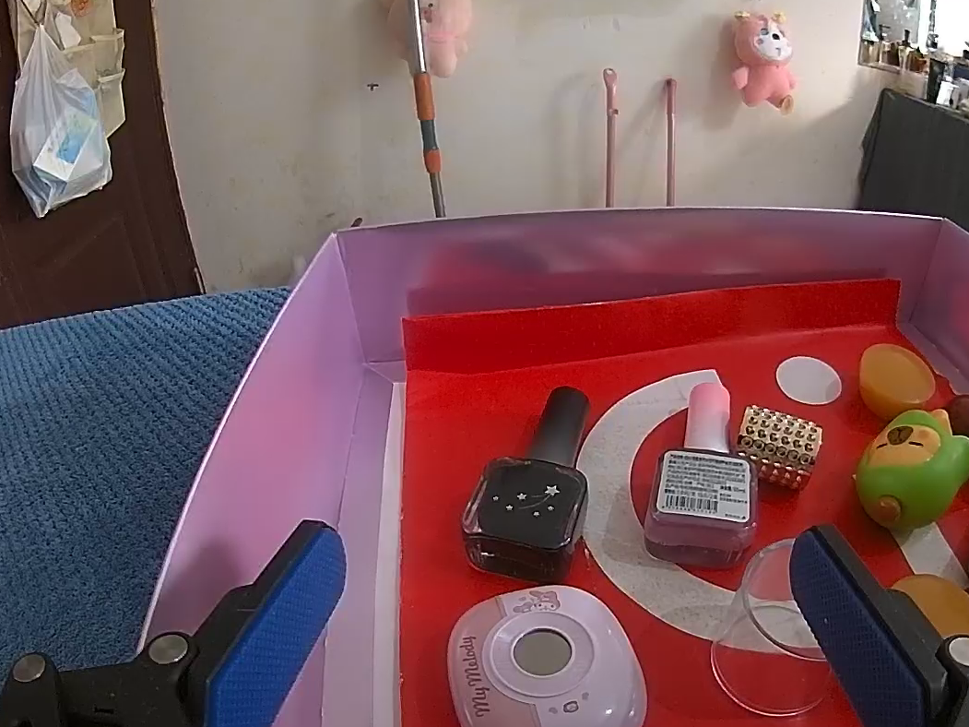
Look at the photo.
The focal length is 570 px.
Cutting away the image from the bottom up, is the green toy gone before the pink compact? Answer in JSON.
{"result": "no"}
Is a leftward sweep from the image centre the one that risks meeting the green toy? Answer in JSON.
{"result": "no"}
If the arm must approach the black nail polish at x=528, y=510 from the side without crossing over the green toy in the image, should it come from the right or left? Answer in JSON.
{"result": "left"}
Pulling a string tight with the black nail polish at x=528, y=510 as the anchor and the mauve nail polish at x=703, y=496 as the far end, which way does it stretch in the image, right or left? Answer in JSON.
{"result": "right"}
